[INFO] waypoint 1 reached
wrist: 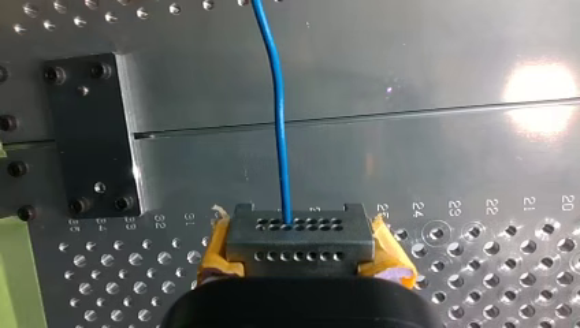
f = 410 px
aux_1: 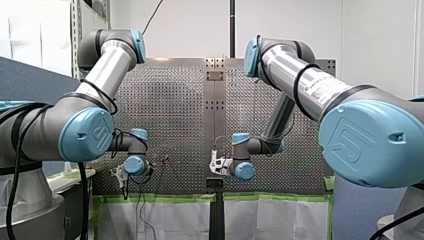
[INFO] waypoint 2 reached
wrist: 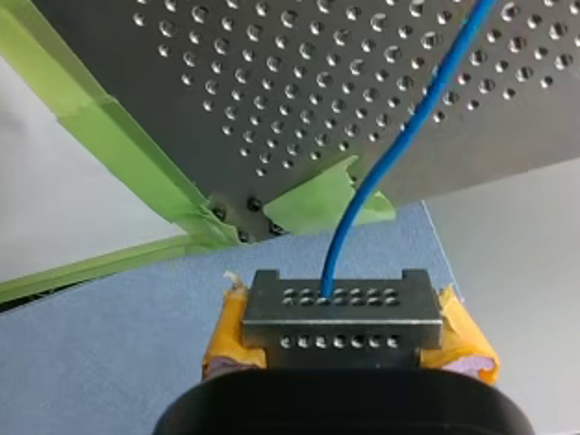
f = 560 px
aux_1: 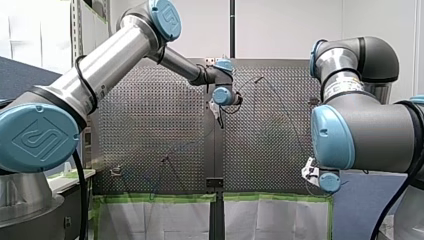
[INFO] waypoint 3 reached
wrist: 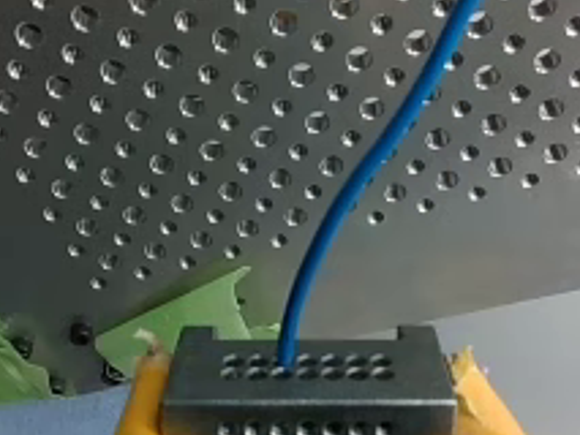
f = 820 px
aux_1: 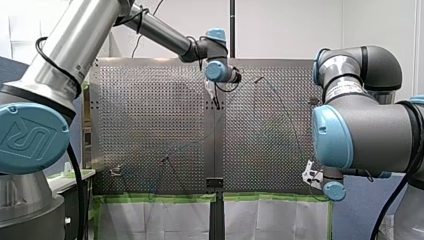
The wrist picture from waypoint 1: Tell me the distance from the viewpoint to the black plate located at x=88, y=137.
10.0 inches
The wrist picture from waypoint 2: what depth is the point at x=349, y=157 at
14.3 inches
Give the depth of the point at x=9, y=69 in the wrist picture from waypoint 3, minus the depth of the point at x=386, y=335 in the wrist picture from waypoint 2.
6.8 inches
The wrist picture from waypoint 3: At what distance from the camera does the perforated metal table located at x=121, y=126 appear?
11.8 inches
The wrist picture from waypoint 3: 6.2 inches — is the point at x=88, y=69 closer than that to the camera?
nope
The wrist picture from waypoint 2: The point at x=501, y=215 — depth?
19.5 inches
